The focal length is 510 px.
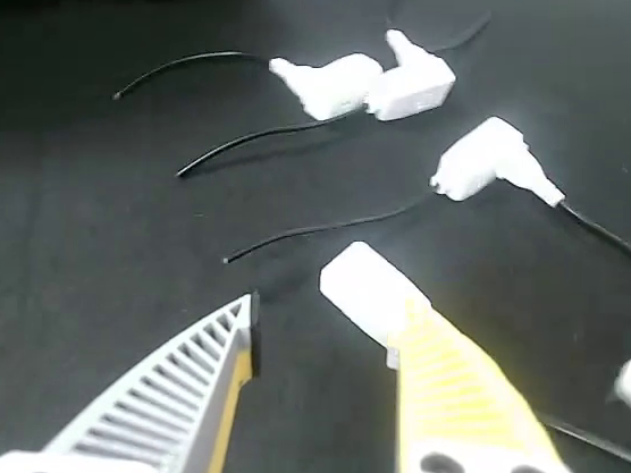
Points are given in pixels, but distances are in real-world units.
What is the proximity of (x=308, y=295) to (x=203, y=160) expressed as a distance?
0.11 meters

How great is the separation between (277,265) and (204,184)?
2.72 inches

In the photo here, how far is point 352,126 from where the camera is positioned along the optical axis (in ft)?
1.09

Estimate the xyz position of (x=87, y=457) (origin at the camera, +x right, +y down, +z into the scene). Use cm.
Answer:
(-3.2, 3.1, 7.2)

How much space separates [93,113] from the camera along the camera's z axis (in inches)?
12.74

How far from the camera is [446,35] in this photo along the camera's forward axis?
0.38m

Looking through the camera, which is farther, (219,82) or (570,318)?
(219,82)

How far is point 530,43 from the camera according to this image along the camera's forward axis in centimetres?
38.5

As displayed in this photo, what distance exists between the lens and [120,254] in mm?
272

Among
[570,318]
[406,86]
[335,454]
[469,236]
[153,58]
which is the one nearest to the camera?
[335,454]

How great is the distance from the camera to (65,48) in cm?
35.5

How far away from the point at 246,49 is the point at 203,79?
4.3cm

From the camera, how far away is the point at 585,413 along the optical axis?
249mm

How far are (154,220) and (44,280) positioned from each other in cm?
6.4

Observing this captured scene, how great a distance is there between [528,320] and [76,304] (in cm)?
22.8

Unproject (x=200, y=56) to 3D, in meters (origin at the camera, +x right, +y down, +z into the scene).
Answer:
(-0.081, -0.127, 0.355)

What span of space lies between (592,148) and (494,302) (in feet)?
0.45

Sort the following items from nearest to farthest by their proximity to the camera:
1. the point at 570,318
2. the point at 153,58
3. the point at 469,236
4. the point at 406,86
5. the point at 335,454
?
1. the point at 335,454
2. the point at 570,318
3. the point at 469,236
4. the point at 406,86
5. the point at 153,58

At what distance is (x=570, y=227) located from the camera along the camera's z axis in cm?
30.2

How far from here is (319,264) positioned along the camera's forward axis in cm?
27.7

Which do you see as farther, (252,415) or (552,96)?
(552,96)

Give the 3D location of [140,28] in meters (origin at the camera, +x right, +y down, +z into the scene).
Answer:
(-0.129, -0.153, 0.370)

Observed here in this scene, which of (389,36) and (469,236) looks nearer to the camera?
(469,236)
